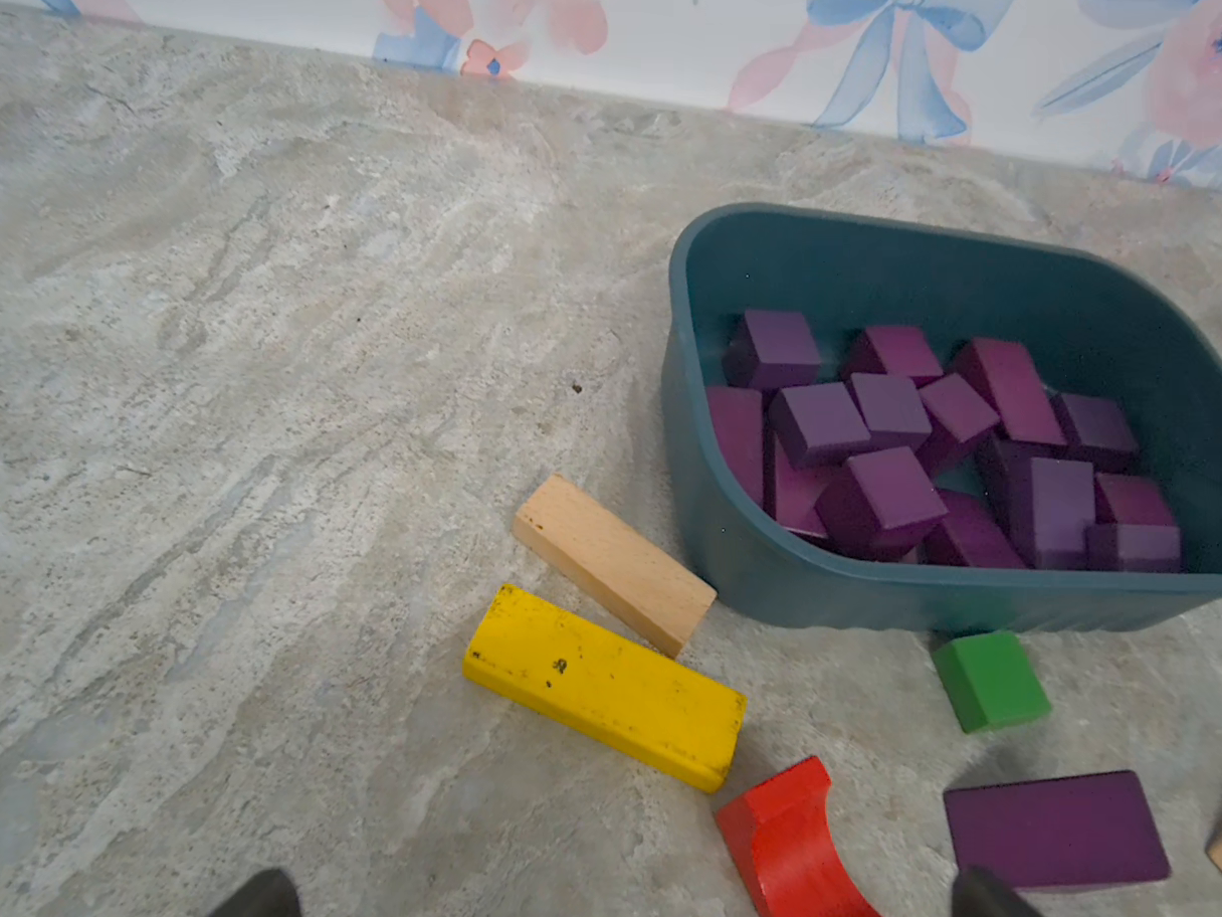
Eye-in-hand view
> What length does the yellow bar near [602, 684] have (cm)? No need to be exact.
9 cm
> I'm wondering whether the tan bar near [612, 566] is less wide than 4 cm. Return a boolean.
true
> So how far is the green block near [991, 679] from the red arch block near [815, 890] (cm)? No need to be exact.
10 cm
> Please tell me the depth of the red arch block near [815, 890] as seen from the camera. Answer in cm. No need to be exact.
20 cm
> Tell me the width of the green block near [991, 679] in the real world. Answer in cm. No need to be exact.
3 cm
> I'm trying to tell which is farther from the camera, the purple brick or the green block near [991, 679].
the green block
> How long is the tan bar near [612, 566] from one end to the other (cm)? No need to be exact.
7 cm
